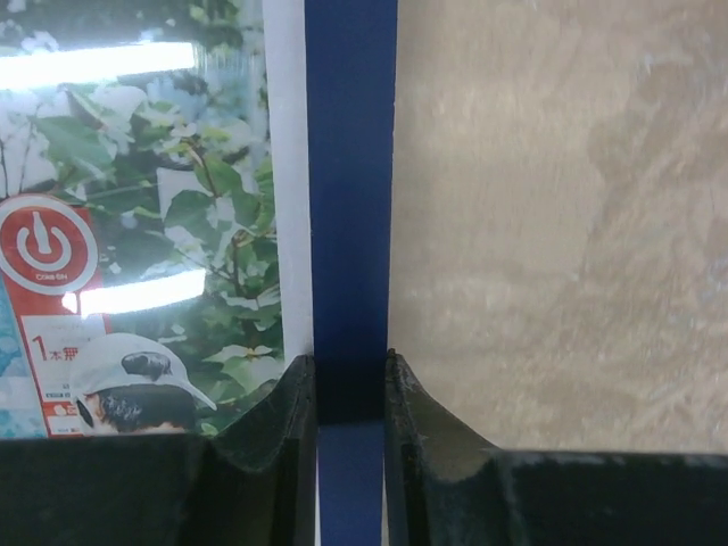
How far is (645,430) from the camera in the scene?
0.577 feet

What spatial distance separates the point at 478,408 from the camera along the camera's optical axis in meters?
0.17

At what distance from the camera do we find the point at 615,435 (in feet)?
0.58

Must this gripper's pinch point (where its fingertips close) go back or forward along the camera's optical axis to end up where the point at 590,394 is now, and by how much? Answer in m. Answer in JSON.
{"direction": "forward", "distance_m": 0.020}

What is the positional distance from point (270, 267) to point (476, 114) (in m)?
0.07

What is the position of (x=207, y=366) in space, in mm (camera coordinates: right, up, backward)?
(-47, -28, -146)

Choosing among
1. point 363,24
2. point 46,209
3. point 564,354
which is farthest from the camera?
point 564,354

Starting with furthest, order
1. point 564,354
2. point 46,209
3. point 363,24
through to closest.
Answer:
point 564,354
point 46,209
point 363,24

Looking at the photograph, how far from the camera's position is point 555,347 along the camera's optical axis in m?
0.16

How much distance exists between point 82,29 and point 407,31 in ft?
0.25

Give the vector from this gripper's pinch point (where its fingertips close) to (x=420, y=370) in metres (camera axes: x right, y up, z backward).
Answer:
(0.021, -0.003, -0.012)

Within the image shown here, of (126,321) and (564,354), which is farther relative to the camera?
(564,354)

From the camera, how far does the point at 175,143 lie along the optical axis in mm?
124

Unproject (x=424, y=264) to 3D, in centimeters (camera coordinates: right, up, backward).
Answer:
(1.8, 0.3, -14.6)

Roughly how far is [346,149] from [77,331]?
0.09m

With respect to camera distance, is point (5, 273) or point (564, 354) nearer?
point (5, 273)

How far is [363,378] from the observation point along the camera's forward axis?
0.432 feet

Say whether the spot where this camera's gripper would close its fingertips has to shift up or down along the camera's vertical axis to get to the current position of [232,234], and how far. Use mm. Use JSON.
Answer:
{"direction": "up", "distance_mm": 38}

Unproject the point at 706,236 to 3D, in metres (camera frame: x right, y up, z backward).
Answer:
(0.105, 0.011, -0.150)

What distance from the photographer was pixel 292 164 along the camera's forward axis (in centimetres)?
12.7

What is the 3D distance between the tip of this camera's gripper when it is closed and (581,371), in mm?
78

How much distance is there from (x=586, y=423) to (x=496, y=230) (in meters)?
0.08

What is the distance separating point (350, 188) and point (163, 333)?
7.1cm

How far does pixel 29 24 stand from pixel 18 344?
0.08 metres

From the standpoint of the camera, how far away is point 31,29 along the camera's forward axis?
0.371 ft

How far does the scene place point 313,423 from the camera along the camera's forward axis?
0.291 feet

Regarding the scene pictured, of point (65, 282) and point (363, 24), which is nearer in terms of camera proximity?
point (363, 24)
